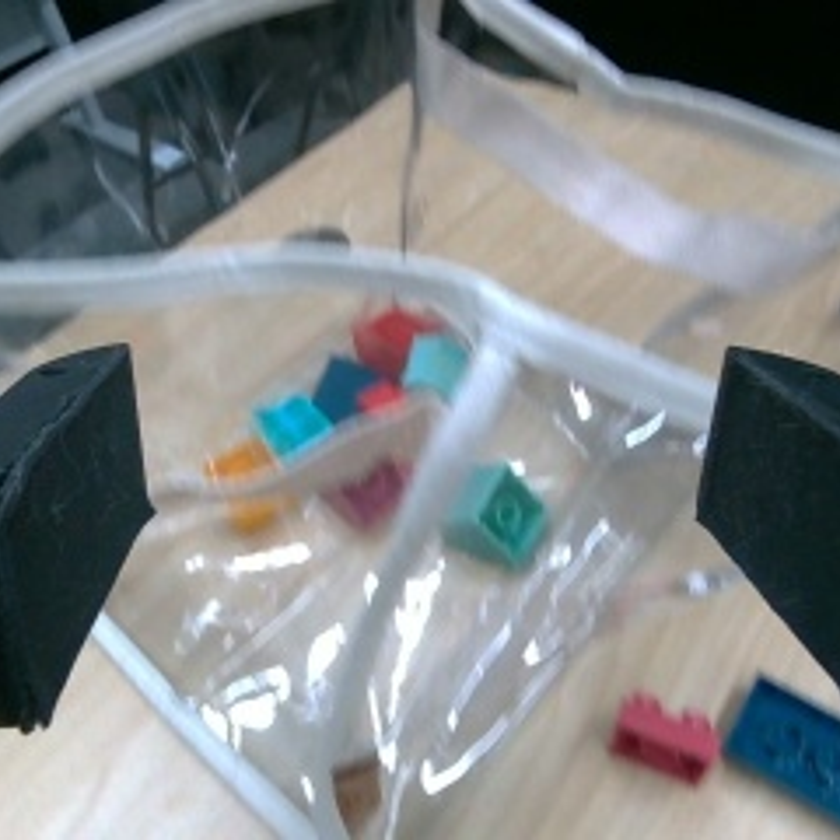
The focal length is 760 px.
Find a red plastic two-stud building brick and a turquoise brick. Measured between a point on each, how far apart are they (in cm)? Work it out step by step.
Red plastic two-stud building brick: at (670, 743), depth ~ 24.1 cm
Turquoise brick: at (498, 516), depth ~ 32.0 cm
Offset across the image ~ 7.6 cm
Depth offset = 32.0 - 24.1 = 7.9 cm
Total distance = sqrt(offset across the image**2 + depth offset**2) = sqrt(7.6**2 + 7.9**2) = 11.0 cm
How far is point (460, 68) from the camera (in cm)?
28.2
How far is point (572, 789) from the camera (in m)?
0.27
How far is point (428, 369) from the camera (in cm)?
36.2
